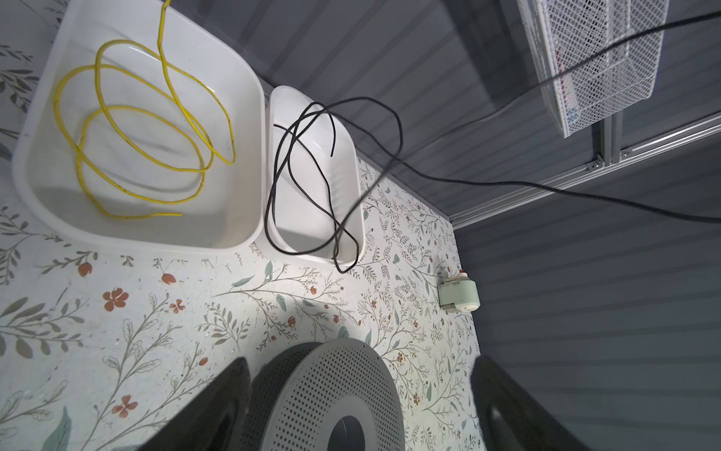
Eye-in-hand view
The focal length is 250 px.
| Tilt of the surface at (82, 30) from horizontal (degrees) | 78 |
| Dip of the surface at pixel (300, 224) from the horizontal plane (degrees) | 0 |
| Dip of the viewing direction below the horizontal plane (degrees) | 36 |
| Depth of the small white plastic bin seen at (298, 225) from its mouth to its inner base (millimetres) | 63 |
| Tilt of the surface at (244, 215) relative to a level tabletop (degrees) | 80 |
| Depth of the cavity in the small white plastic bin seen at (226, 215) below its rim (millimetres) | 62 |
